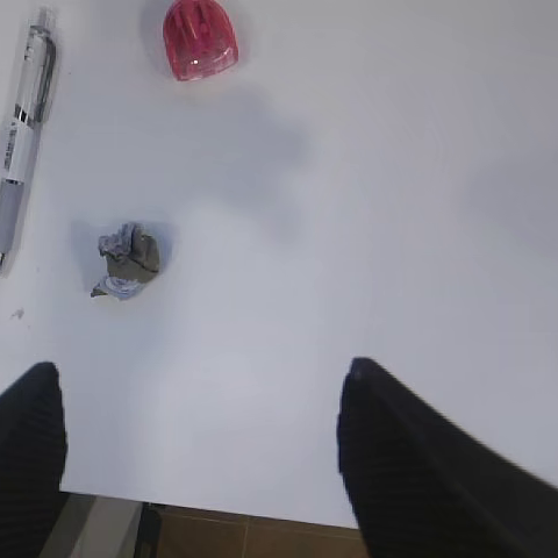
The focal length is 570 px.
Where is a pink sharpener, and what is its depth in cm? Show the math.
Pixel: (201, 37)
Edge pixels: (163, 40), (236, 40)
Apparent size = 236 - 163 = 73 px
Physical size ~ 3.9 cm
Distance from the camera = focal length * physical size / apparent size = 570 * 3.9 / 73 = 30.5 cm
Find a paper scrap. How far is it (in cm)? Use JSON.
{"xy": [129, 260], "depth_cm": 29.7}
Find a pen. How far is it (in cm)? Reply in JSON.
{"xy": [20, 151], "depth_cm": 31.1}
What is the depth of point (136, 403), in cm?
32.6
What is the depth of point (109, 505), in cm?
77.1
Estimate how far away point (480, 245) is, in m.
0.320
